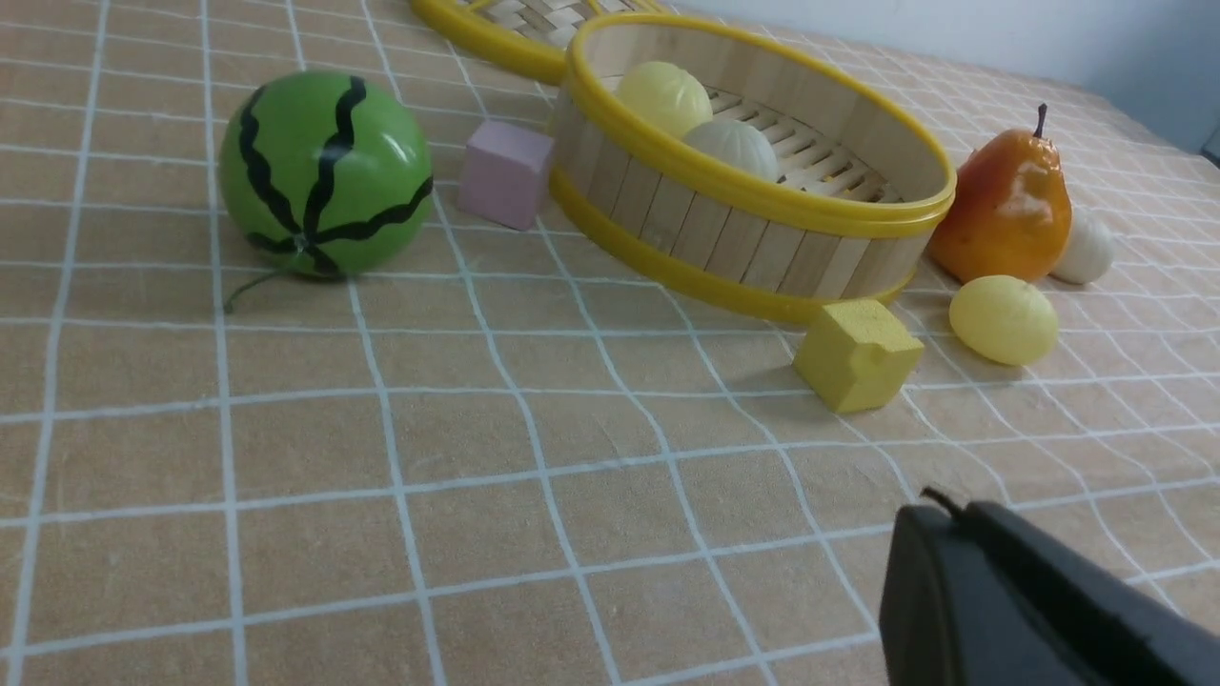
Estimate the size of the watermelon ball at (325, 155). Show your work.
True size ≈ 7.2 cm
Endpoints: (325, 71), (325, 277)
Apparent size = 277 − 71 = 206 px
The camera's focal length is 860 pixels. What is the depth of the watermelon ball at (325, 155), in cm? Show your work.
Distance from the camera = focal length × true size ÷ apparent size = 860 × 7.2 ÷ 206 = 30.1 cm
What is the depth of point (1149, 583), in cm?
34.0
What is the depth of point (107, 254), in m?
0.307
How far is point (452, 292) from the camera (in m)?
0.352
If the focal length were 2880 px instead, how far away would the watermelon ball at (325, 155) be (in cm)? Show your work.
Distance from the camera = focal length × true size ÷ apparent size = 2880 × 7.2 ÷ 206 = 100.7 cm
